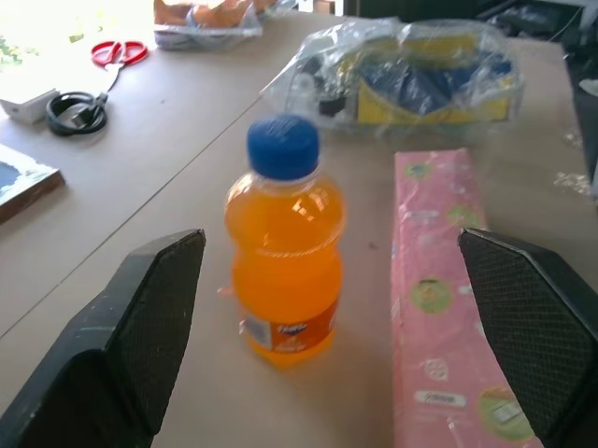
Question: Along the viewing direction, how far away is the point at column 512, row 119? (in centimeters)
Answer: I'd say 36.3 cm.

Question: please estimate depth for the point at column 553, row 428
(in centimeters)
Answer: Its depth is about 6.4 cm.

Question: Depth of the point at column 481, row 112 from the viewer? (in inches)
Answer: 14.2 in, roughly.

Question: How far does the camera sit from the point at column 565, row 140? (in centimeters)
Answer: Close to 39.0 cm.

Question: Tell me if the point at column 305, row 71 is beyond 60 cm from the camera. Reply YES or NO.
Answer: NO

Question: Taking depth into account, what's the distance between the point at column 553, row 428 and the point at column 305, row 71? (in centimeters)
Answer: ~37.9 cm

